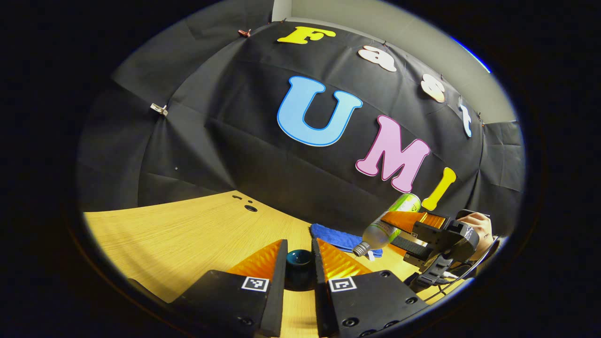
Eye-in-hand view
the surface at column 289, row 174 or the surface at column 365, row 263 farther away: The surface at column 289, row 174.
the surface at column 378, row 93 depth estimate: 61.4 cm.
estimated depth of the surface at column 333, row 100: 61.7 cm.
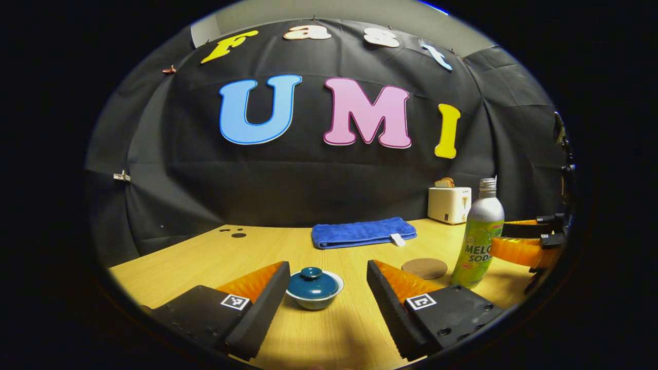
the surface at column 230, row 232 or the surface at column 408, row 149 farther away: The surface at column 408, row 149.
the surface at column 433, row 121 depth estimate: 61.2 cm.
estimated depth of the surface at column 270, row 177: 58.5 cm.
